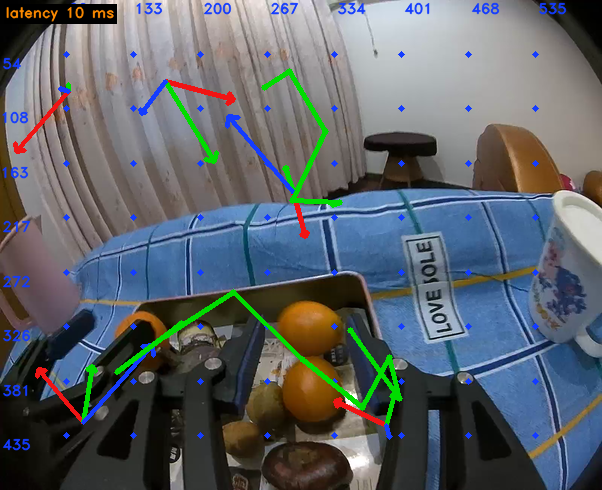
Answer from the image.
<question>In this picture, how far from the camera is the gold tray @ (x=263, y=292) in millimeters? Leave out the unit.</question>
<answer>165</answer>
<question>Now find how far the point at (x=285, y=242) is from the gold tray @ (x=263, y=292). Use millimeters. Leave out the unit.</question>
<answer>55</answer>
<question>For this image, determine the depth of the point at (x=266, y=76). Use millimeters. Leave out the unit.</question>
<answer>1109</answer>
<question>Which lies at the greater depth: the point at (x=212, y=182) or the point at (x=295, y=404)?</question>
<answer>point at (x=212, y=182)</answer>
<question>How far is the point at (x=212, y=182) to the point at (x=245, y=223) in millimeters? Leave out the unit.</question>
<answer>1050</answer>
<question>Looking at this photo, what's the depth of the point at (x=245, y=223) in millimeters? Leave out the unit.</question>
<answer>221</answer>
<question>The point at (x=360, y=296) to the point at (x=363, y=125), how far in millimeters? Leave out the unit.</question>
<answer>2379</answer>
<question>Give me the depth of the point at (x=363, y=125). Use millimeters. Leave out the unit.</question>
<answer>2014</answer>
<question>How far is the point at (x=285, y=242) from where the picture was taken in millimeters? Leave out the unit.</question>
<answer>201</answer>
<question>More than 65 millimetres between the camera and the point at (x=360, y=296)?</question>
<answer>yes</answer>
